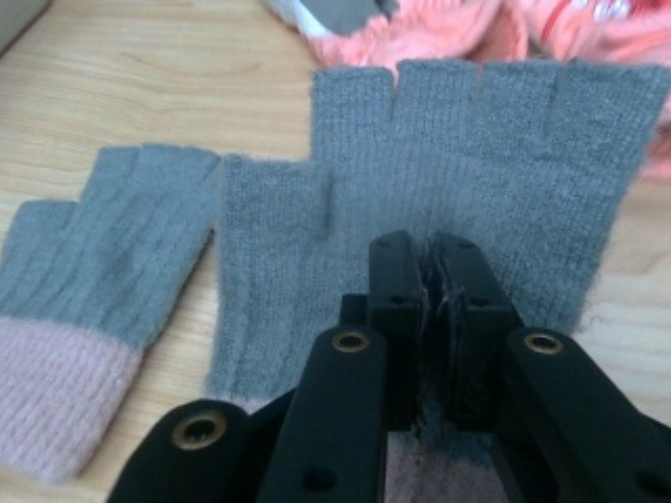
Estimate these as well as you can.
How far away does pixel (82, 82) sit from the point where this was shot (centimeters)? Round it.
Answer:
The range from the camera to pixel (82, 82) is 30 centimeters.
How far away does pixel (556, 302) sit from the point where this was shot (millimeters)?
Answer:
The depth of pixel (556, 302) is 108 millimeters.
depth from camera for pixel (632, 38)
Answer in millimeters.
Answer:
Pixel (632, 38) is at a depth of 188 millimeters.
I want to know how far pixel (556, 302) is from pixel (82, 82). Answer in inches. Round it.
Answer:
As the crow flies, pixel (556, 302) to pixel (82, 82) is 12 inches.
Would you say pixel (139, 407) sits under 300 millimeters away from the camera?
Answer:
yes
